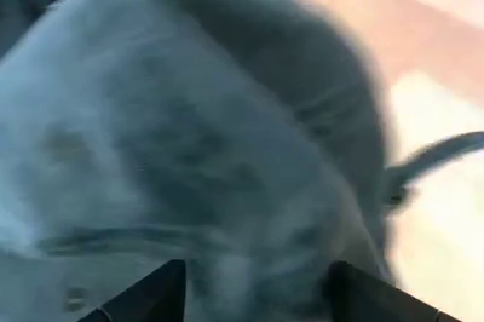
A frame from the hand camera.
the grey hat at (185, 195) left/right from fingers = 0.021m left
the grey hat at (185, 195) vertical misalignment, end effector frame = 0.022m up
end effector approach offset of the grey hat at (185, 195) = 0.007m
